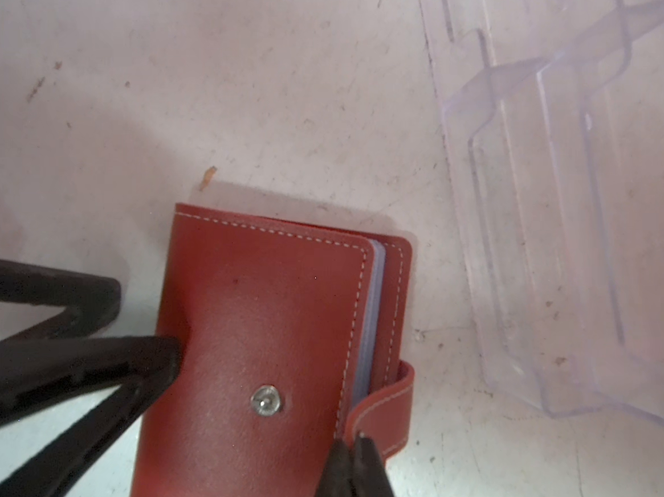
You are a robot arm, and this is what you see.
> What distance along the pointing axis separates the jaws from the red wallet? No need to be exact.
3 cm
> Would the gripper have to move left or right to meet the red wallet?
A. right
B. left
B
